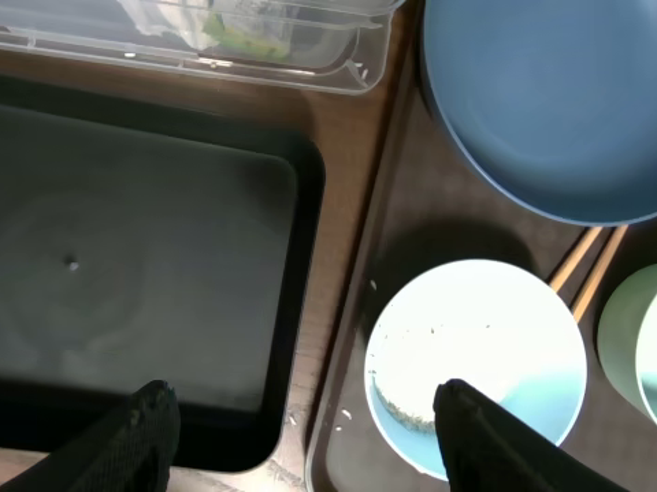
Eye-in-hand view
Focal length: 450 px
After a left-right mirror of this image, would the part of the brown tray located at column 441, row 219 sit in the right or left half? Answer: left
From which side should air be blown at the brown tray located at column 441, row 219 to move it toward the photo's middle, left or right? Answer: right
